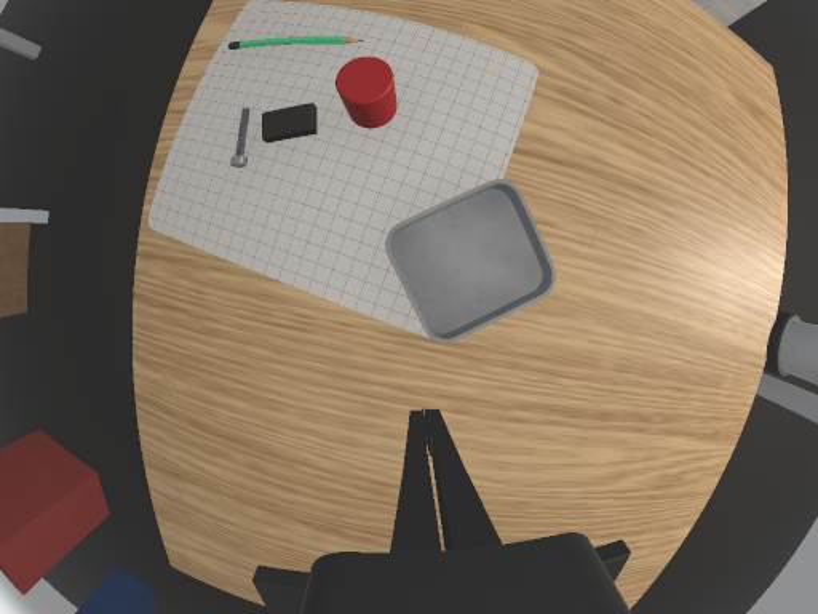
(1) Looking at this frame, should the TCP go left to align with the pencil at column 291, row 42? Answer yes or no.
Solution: yes
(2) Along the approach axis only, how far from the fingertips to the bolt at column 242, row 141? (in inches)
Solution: ~5.5 in
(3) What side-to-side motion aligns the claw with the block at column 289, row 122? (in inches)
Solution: left 4.0 in
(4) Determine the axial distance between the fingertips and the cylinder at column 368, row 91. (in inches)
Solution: ~3.7 in
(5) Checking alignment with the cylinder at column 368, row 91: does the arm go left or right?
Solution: left
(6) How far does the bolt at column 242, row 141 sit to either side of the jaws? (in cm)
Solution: left 14.8 cm
